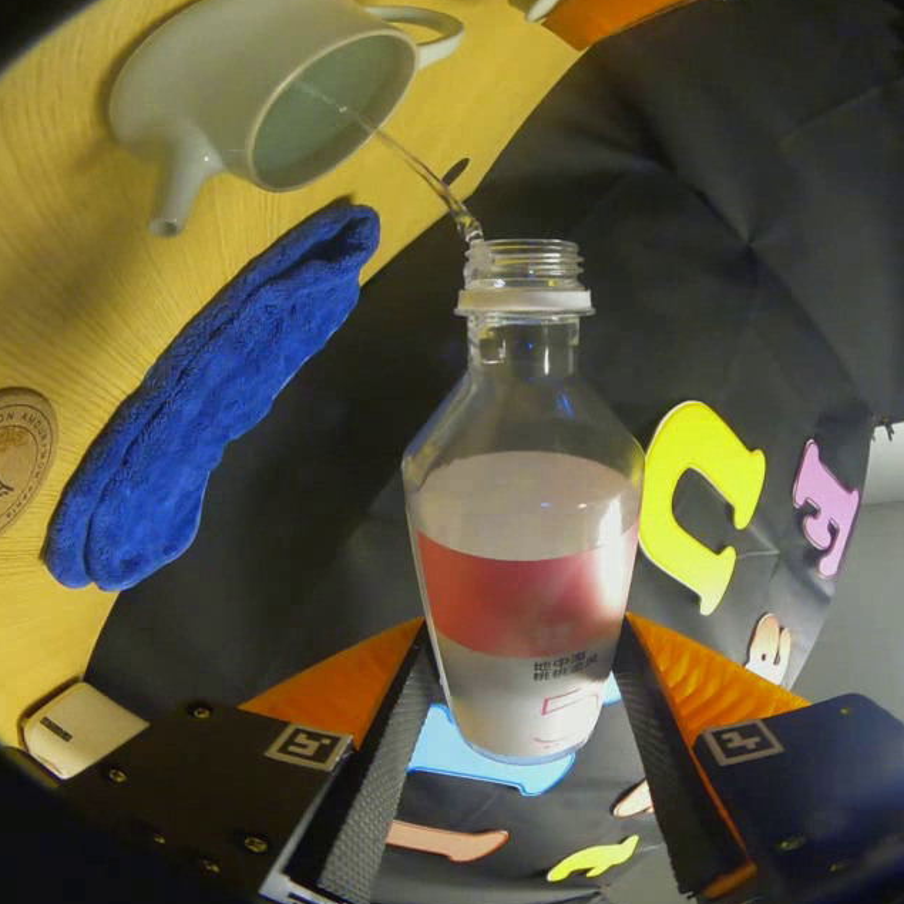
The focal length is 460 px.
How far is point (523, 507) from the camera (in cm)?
8.5
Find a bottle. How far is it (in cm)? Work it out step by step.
Position in the image: (521, 459)
Edges: (407, 501), (639, 501)
Size in the image = 639 − 407 = 232 px
Physical size ≈ 4.9 cm
Distance from the camera = focal length × physical size ÷ size in the image = 460 × 4.9 ÷ 232 = 9.7 cm
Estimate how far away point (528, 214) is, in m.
0.602
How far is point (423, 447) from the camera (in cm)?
9.8
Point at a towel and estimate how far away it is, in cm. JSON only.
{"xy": [242, 335], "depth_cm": 24.3}
